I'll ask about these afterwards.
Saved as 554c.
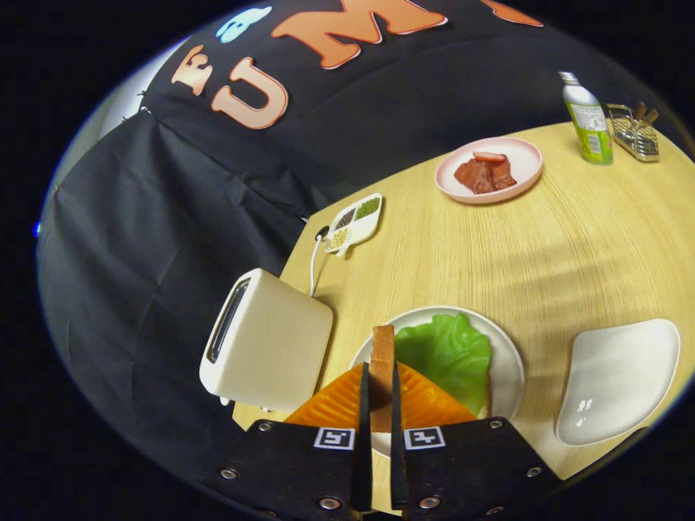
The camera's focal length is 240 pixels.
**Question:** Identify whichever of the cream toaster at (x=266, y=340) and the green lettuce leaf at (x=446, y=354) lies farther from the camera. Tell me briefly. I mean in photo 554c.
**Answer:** The cream toaster is further away.

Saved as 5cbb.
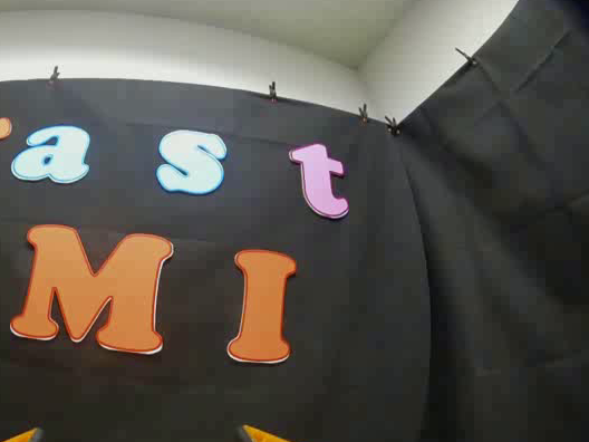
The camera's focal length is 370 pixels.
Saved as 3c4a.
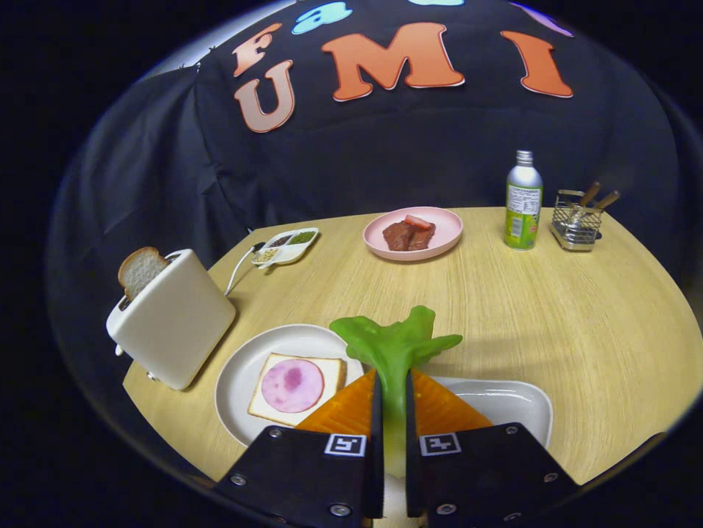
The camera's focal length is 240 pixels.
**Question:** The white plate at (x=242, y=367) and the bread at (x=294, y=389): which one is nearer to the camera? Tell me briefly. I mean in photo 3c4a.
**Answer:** Should be the bread.

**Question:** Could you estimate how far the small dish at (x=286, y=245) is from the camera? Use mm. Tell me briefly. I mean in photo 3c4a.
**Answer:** Depth: 598 millimetres.

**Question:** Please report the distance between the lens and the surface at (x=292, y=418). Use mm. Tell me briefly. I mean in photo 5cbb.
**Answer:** The surface at (x=292, y=418) sits about 765 millimetres away.

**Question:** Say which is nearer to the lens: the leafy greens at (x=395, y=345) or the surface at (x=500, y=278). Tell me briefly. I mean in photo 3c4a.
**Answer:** The leafy greens at (x=395, y=345) is nearer the lens.

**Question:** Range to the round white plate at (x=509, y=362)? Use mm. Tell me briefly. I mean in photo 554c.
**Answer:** 163 millimetres, roughly.

